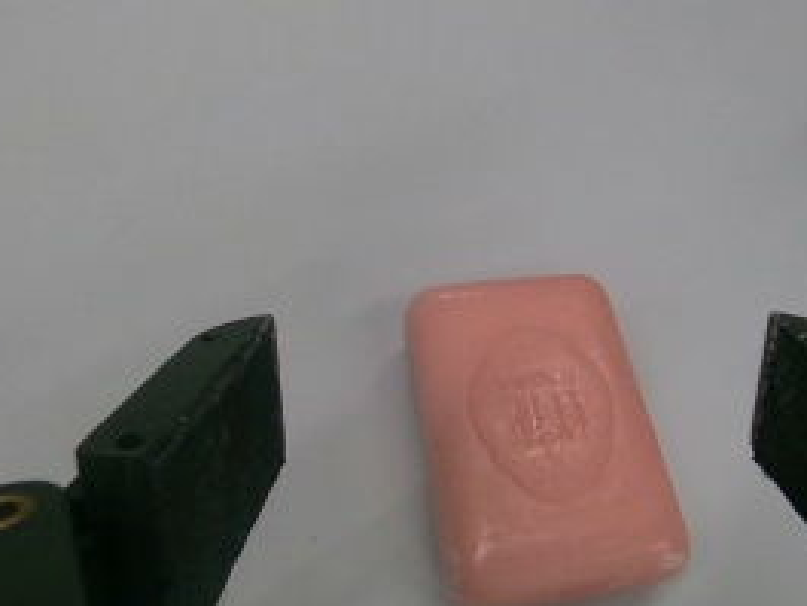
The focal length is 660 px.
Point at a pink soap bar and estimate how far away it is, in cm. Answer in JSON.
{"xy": [555, 507], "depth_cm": 14.1}
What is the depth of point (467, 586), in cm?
13.6
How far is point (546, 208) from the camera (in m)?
0.22
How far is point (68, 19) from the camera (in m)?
0.25
